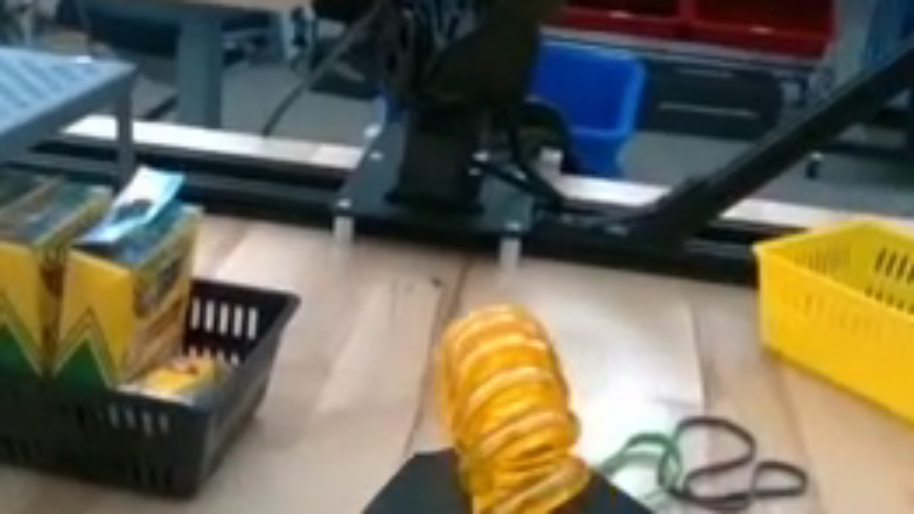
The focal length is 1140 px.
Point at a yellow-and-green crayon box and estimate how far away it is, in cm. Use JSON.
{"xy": [131, 257], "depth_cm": 42.9}
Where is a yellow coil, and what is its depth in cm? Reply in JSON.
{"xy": [506, 396], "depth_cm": 9.7}
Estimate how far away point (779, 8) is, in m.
3.605
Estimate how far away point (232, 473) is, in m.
0.476
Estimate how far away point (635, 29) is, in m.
3.711
